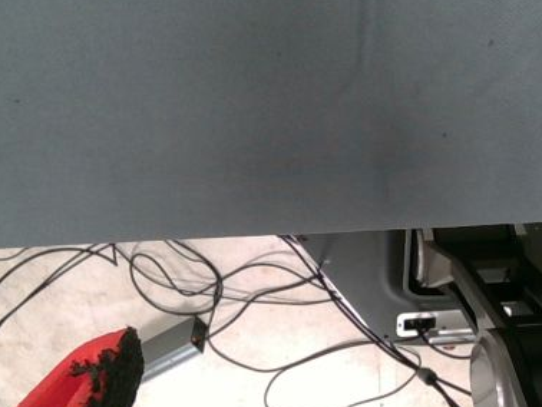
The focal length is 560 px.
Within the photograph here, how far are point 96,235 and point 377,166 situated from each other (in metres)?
0.117

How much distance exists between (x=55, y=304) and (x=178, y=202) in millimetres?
1267

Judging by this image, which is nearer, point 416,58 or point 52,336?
point 416,58

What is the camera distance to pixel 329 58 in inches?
7.66

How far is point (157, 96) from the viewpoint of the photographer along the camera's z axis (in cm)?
20.3

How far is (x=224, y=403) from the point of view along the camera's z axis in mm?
1553

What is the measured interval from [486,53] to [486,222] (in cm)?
7.1

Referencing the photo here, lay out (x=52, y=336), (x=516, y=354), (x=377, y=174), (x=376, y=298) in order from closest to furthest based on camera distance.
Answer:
(x=377, y=174), (x=516, y=354), (x=376, y=298), (x=52, y=336)

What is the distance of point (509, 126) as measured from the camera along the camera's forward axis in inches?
8.07

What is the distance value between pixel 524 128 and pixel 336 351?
51.30 inches

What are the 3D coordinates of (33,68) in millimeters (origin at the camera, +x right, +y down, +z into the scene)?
(-80, -46, 200)

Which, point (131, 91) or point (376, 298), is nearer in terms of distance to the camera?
point (131, 91)

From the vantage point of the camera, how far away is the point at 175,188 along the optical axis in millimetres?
222

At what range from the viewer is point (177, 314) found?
1390 millimetres

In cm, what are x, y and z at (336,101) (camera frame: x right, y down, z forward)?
(2.4, -3.7, 20.2)

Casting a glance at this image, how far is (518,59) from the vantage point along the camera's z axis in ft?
0.631

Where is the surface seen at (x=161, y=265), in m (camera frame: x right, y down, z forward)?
(-0.251, 0.145, 1.314)

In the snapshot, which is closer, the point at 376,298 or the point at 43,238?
the point at 43,238

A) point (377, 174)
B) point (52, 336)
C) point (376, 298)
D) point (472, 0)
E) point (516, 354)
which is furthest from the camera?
point (52, 336)

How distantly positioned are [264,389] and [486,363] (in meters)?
1.086

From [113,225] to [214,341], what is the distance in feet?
4.126

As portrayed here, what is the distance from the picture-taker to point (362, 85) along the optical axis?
0.199 meters

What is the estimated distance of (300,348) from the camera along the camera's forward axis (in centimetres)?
144.1
